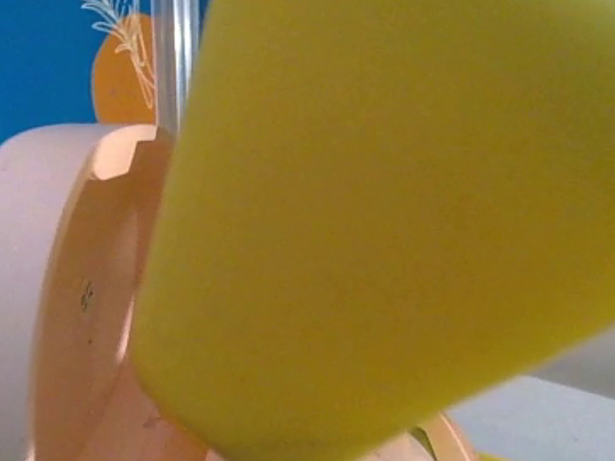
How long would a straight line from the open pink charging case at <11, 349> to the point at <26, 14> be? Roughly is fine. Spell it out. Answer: sixty-eight centimetres
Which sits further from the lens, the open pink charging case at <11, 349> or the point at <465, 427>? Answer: the point at <465, 427>
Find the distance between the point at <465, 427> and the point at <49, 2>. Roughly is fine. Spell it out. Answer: fifty-six centimetres
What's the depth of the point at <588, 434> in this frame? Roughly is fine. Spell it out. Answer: fifty-six centimetres
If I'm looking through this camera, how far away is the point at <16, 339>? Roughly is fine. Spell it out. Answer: four centimetres
